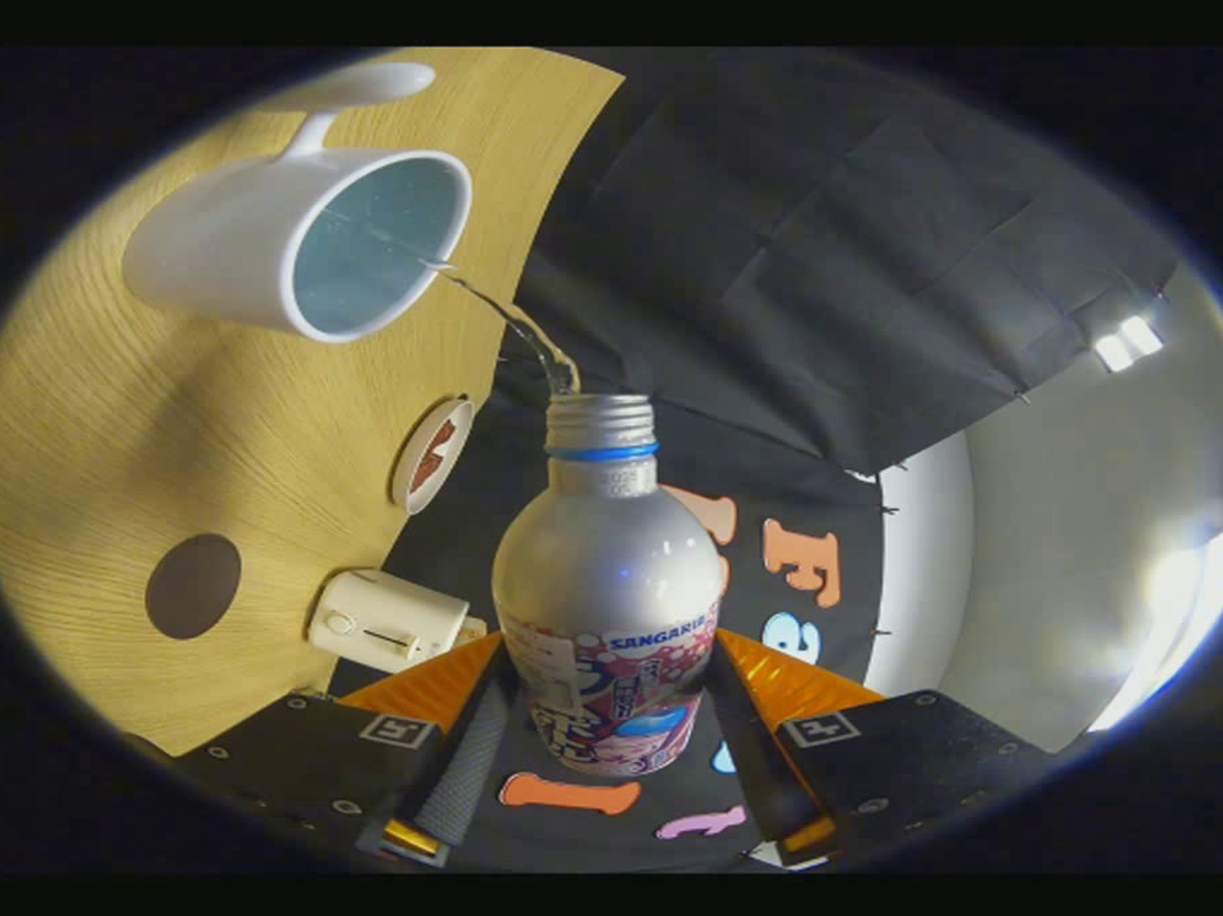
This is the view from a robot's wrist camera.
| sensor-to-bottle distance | 97 millimetres |
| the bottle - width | 60 millimetres |
